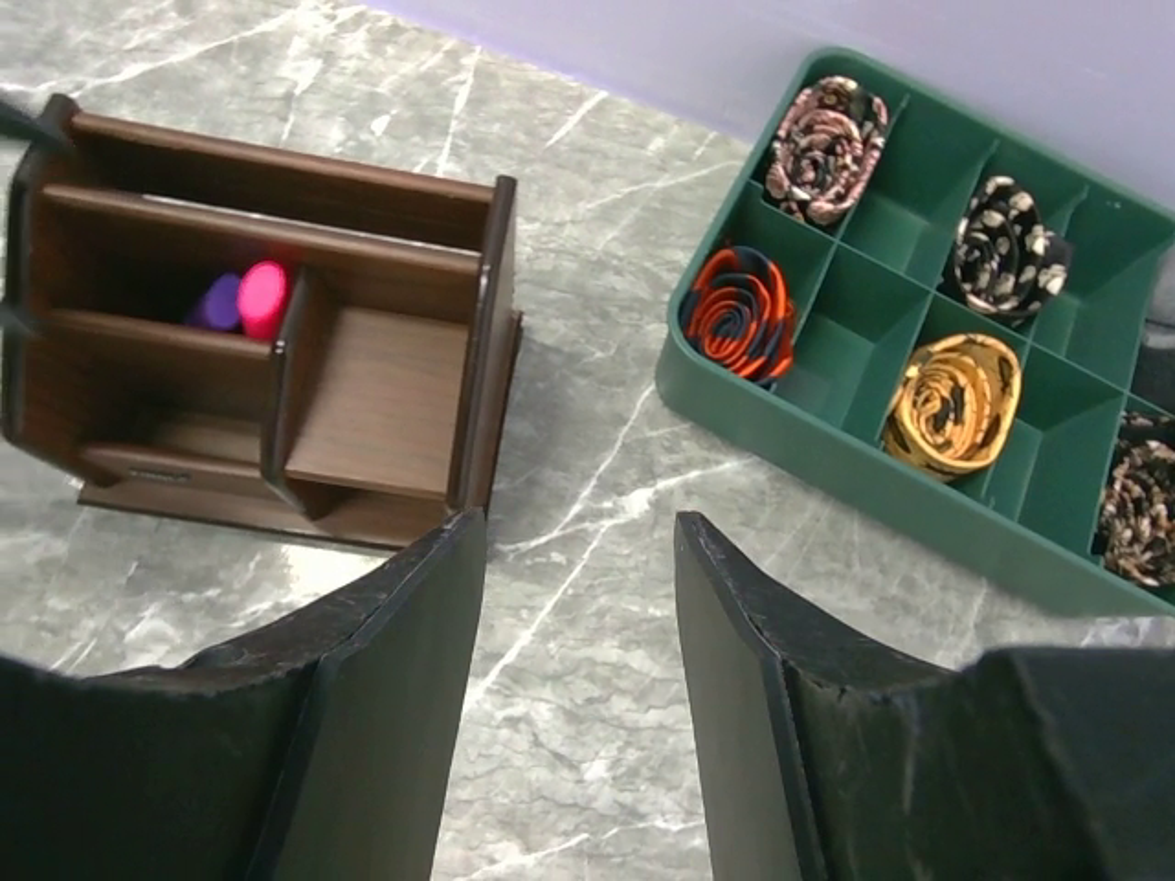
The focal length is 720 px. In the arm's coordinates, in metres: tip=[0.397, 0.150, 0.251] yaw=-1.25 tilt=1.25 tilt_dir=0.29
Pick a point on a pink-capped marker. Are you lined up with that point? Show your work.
Pink-capped marker: at (263, 292)
Spot straight below the gripper: (540, 638)
Gap right in the picture ≈ -0.119 m
Gap up in the picture ≈ 0.118 m
Picture right, in the arm's axes = (cos(yaw), sin(yaw)) = (cos(-1.25), sin(-1.25)) = (0.315, -0.949)
Picture up, in the arm's axes = (-sin(yaw), cos(yaw)) = (0.949, 0.315)
Move = gap right · picture right + gap up · picture up = -0.119 · (0.315, -0.949) + 0.118 · (0.949, 0.315) = (0.074, 0.150) m
New position = tip + move = (0.397, 0.150) + (0.074, 0.150) = (0.471, 0.300) m
Length of the move = √(0.074² + 0.150²) = 0.167 m
Lined up (within 0.02 m)? 0.167 ≥ 0.02, so no
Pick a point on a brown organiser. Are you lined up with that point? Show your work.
Brown organiser: at (353, 430)
Spot straight below the gripper: (540, 638)
Gap right in the picture ≈ -0.085 m
Gap up in the picture ≈ 0.075 m
Picture right, in the arm's axes = (cos(yaw), sin(yaw)) = (cos(-1.25), sin(-1.25)) = (0.315, -0.949)
Picture up, in the arm's axes = (-sin(yaw), cos(yaw)) = (0.949, 0.315)
Move = gap right · picture right + gap up · picture up = -0.085 · (0.315, -0.949) + 0.075 · (0.949, 0.315) = (0.044, 0.104) m
New position = tip + move = (0.397, 0.150) + (0.044, 0.104) = (0.441, 0.254) m
Length of the move = √(0.044² + 0.104²) = 0.113 m
Lined up (within 0.02 m)? 0.113 ≥ 0.02, so no
